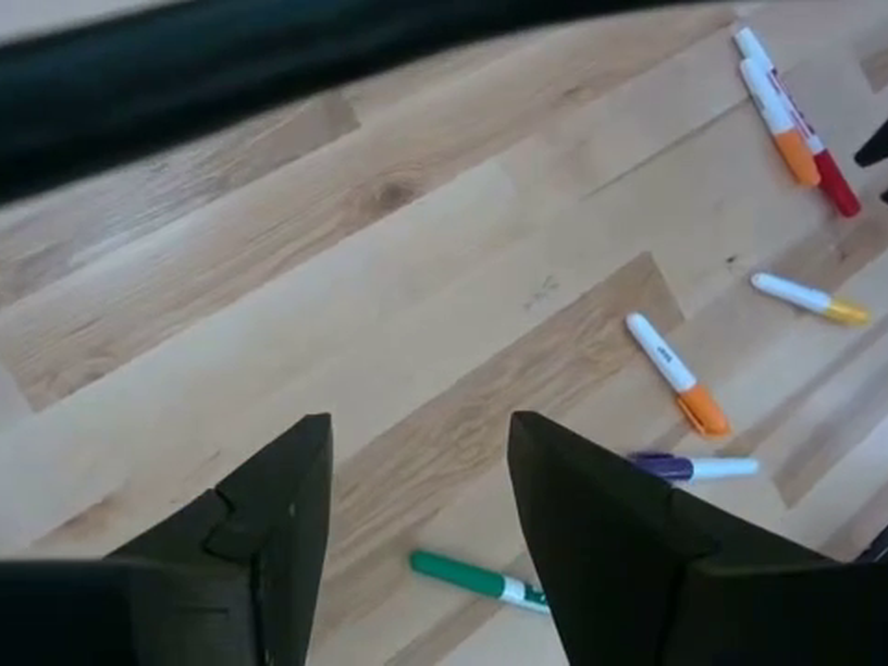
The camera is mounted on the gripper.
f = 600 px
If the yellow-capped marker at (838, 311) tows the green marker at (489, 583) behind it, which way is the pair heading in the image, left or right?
Right.

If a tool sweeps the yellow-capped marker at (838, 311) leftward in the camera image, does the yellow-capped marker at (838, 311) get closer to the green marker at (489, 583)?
Yes.

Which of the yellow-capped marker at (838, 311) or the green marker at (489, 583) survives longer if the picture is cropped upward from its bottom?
The yellow-capped marker.

